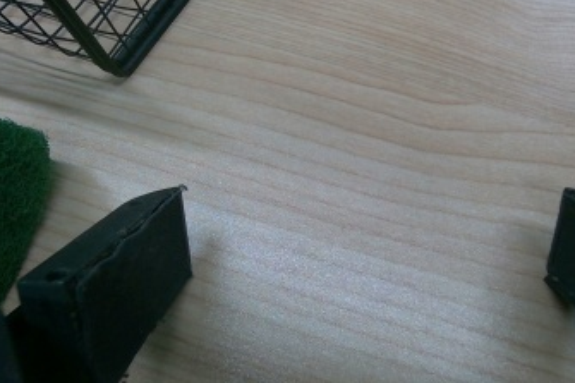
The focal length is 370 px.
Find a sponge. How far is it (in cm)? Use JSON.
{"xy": [11, 160], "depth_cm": 9.0}
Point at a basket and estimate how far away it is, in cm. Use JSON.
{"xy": [96, 14], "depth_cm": 12.9}
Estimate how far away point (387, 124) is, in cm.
11.6
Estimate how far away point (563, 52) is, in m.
0.129
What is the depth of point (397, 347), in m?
0.087
